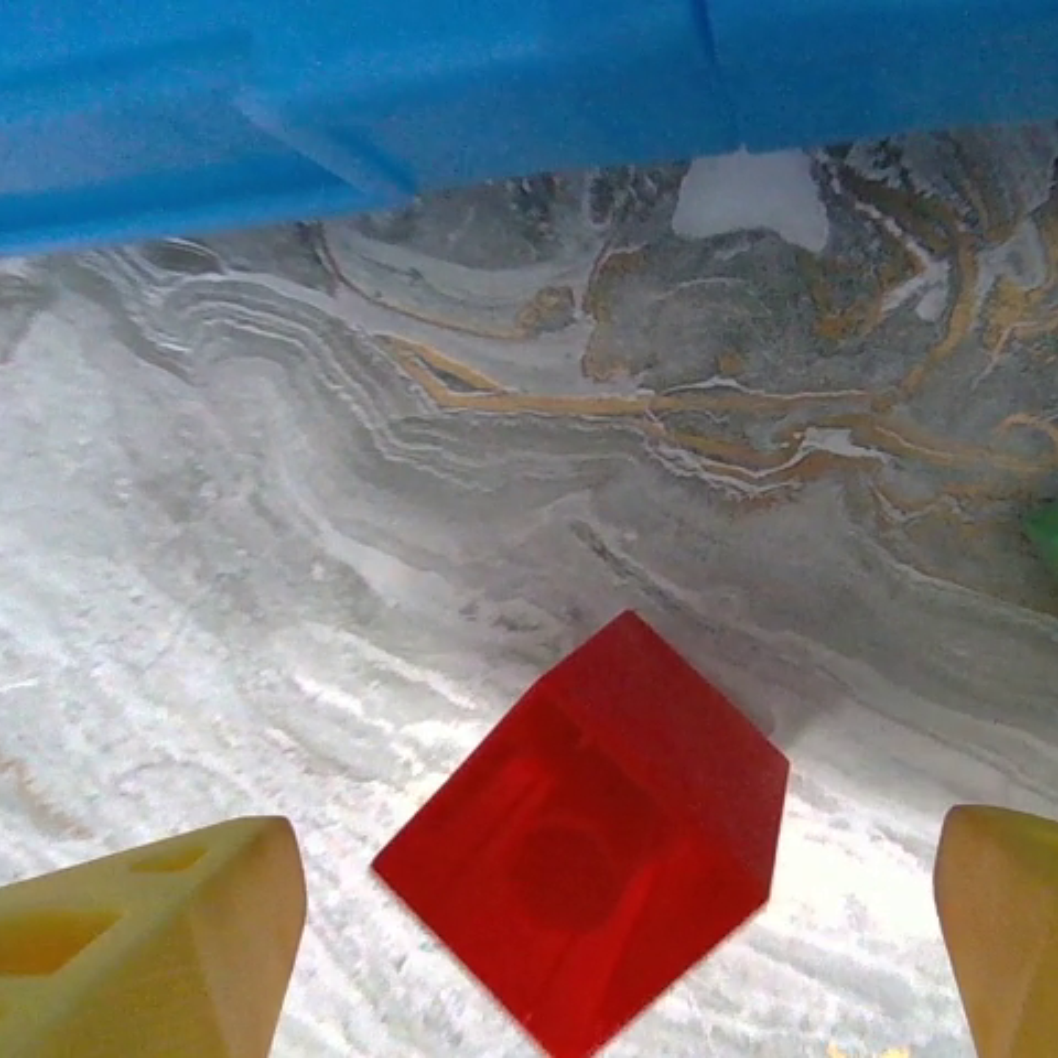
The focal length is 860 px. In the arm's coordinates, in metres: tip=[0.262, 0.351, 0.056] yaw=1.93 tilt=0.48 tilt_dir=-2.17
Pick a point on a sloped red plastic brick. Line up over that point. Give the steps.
Sloped red plastic brick: at (596, 847)
Where the gripper would land: (621, 855)
Offset right in the image ≈ -0.002 m
Offset up in the image ≈ 0.002 m
Image right, in the arm's axes = (cos(yaw), sin(yaw)) = (cos(1.93), sin(1.93)) = (-0.352, 0.936)
Image up, in the arm's axes = (-sin(yaw), cos(yaw)) = (-0.936, -0.352)
Move = offset right × image right + offset up × image up = -0.002 × (-0.352, 0.936) + 0.002 × (-0.936, -0.352) = (-0.001, -0.003) m
Target = tip + move = (0.262, 0.351) + (-0.001, -0.003) = (0.261, 0.348) m
Distance to move = √((-0.001)² + (-0.003)²) = 0.003 m
Lined up already (within 0.02 m)? 0.003 < 0.02, so yes
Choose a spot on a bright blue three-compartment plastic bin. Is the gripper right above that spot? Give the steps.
Bright blue three-compartment plastic bin: at (67, 122)
Where the gripper would land: (621, 855)
Offset right in the image ≈ -0.050 m
Offset up in the image ≈ 0.078 m
Image right, in the arm's axes = (cos(yaw), sin(yaw)) = (cos(1.93), sin(1.93)) = (-0.352, 0.936)
Image up, in the arm's axes = (-sin(yaw), cos(yaw)) = (-0.936, -0.352)
Move = offset right × image right + offset up × image up = -0.050 × (-0.352, 0.936) + 0.078 × (-0.936, -0.352) = (-0.055, -0.074) m
Target = tip + move = (0.262, 0.351) + (-0.055, -0.074) = (0.207, 0.277) m
Distance to move = √((-0.055)² + (-0.074)²) = 0.092 m
Lined up (within 0.02 m)? 0.092 ≥ 0.02, so no
